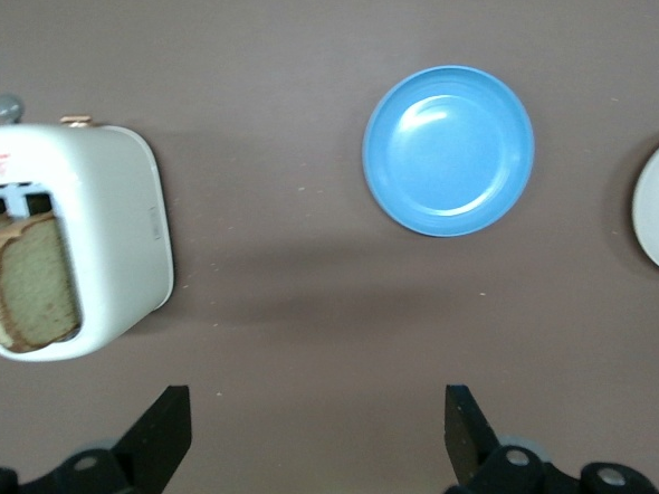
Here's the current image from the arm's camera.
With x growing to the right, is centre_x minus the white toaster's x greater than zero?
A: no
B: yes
B
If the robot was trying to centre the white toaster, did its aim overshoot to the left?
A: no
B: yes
A
